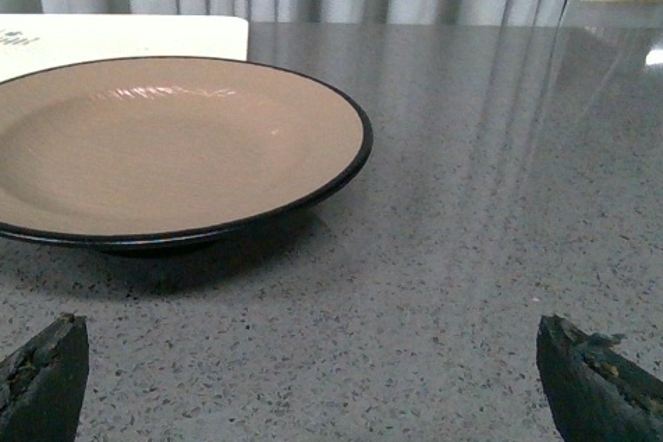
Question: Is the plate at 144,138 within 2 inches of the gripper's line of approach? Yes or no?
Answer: no

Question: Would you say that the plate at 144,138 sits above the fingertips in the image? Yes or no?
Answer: yes

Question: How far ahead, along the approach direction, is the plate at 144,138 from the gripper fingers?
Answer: roughly 23.1 centimetres

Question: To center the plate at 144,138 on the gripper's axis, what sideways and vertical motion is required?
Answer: 7.5 centimetres to the left; 6.0 centimetres down

